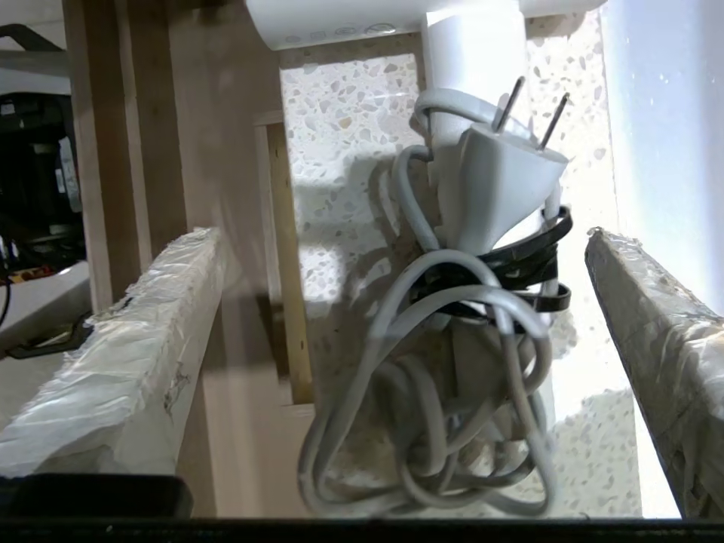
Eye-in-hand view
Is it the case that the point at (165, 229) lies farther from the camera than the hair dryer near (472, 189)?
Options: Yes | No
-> Yes
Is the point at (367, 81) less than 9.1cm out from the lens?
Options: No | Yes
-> No
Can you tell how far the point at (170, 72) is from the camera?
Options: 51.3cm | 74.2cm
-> 74.2cm
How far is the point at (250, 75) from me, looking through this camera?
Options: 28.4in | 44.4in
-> 28.4in
